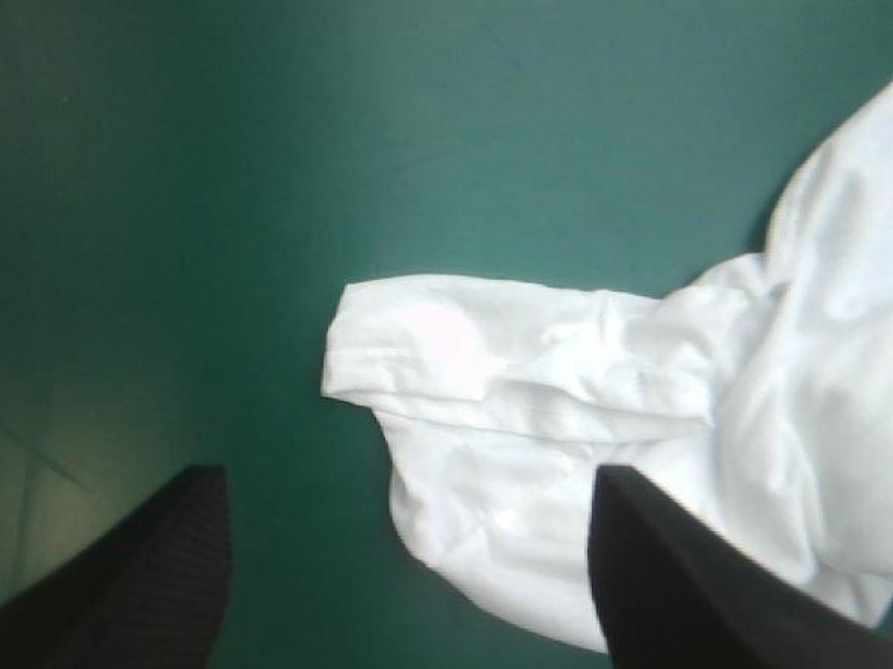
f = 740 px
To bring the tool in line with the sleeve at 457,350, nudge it right.
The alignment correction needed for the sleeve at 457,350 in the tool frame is 0.9 inches to the right and 2.2 inches down.
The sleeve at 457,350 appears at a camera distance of 13.0 inches.
